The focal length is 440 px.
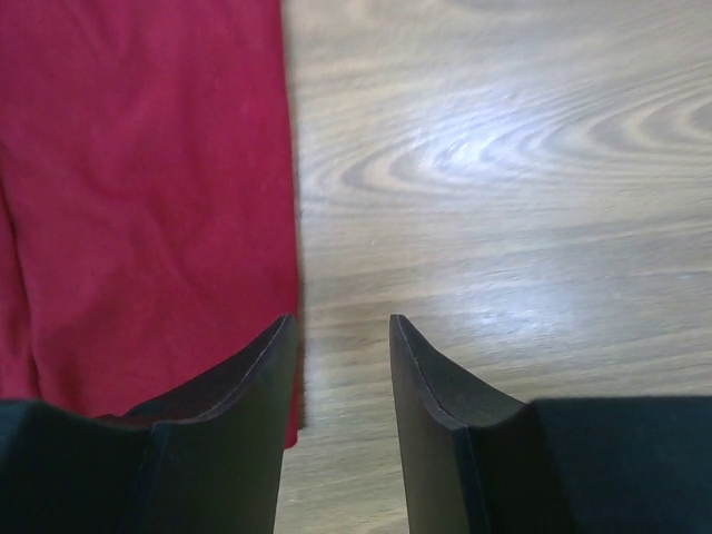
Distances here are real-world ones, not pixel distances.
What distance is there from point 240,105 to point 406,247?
0.312ft

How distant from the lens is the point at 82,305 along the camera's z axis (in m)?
0.201

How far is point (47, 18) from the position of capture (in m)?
0.188

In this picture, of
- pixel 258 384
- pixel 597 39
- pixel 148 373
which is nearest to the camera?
pixel 258 384

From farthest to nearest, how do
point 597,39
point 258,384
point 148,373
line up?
point 148,373, point 597,39, point 258,384

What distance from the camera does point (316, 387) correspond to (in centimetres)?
20.4

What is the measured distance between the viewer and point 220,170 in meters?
0.192

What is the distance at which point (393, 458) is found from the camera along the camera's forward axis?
0.205 m

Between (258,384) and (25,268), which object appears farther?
(25,268)

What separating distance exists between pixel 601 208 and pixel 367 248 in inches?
4.05

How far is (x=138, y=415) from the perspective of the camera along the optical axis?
0.229ft

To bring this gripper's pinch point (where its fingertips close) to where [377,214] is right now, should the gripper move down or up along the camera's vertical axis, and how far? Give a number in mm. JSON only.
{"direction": "up", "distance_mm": 44}

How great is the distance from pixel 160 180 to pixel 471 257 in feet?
0.467

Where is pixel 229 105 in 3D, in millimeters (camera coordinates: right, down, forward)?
(-56, -71, 189)

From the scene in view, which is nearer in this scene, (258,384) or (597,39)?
(258,384)

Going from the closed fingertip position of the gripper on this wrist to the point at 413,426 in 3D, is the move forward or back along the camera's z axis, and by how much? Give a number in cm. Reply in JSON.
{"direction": "back", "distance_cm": 6.1}

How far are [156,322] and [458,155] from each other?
156mm

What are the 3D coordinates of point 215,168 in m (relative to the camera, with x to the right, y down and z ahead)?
(-0.064, -0.045, 0.192)

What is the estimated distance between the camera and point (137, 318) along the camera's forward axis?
201 mm

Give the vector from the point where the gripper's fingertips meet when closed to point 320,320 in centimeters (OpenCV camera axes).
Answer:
(-1.1, 0.4, 5.2)

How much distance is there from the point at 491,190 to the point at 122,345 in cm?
18.2

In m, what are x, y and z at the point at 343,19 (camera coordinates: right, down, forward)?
(-0.007, -0.107, 0.186)

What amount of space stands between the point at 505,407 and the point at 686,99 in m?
0.183

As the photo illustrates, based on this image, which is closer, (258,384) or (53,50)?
(258,384)

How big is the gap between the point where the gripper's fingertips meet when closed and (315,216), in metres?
0.065

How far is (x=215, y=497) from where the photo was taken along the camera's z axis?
0.224 ft

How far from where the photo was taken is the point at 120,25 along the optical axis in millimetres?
187
